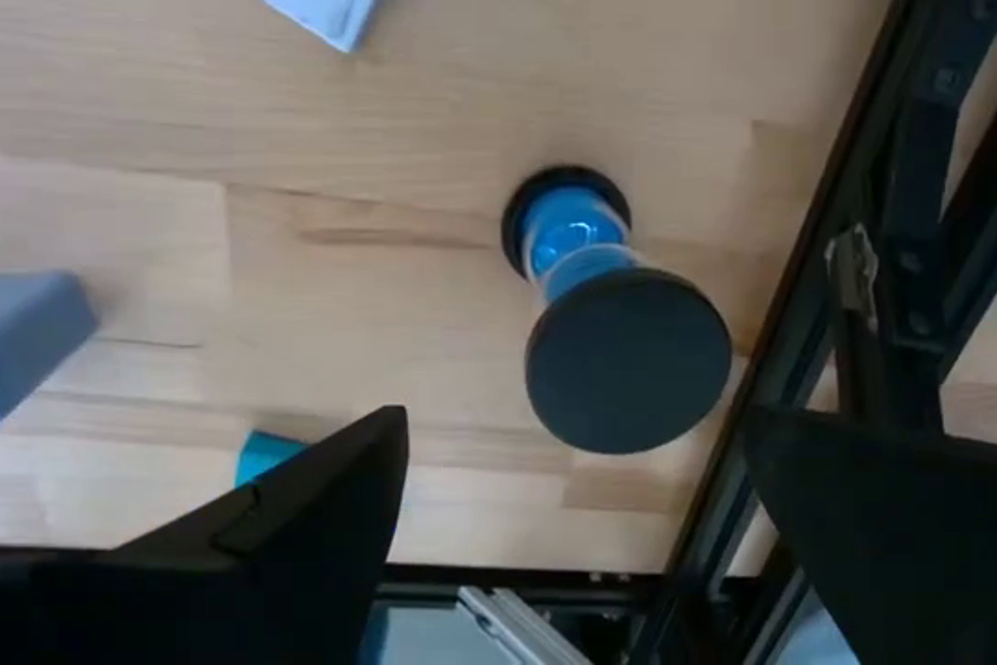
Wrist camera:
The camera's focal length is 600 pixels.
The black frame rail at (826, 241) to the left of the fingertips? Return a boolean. False
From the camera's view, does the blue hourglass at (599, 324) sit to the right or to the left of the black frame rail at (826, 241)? Left.
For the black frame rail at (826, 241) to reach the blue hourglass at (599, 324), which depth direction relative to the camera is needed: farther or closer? Closer.
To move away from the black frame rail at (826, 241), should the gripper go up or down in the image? Down.
